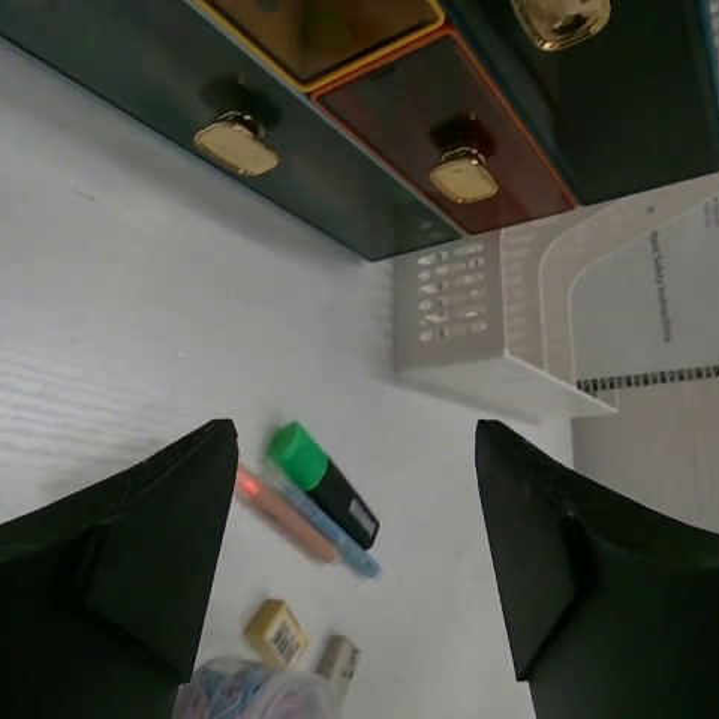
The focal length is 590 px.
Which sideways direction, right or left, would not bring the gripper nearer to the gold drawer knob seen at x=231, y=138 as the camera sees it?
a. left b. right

b

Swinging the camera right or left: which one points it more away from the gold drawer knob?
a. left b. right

b

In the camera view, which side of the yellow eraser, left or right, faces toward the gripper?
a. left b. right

b

